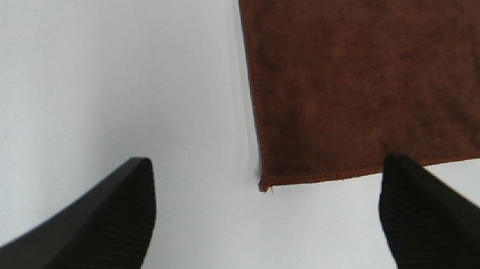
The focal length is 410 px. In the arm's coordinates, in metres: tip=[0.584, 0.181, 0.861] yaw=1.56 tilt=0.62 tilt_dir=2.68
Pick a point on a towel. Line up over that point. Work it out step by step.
Towel: at (386, 29)
Going straight down, the gripper lands at: (196, 169)
Gap right in the image ≈ 0.134 m
Gap up in the image ≈ 0.100 m
Image right, in the arm's axes = (cos(yaw), sin(yaw)) = (cos(1.56), sin(1.56)) = (0.011, 1.000)
Image up, in the arm's axes = (-sin(yaw), cos(yaw)) = (-1.000, 0.011)
Move = gap right × image right + gap up × image up = 0.134 × (0.011, 1.000) + 0.100 × (-1.000, 0.011) = (-0.099, 0.135) m
Target = tip + move = (0.584, 0.181) + (-0.099, 0.135) = (0.485, 0.316) m
Distance to move = √((-0.099)² + 0.135²) = 0.167 m
Lined up already (within 0.02 m)? 0.167 ≥ 0.02, so no
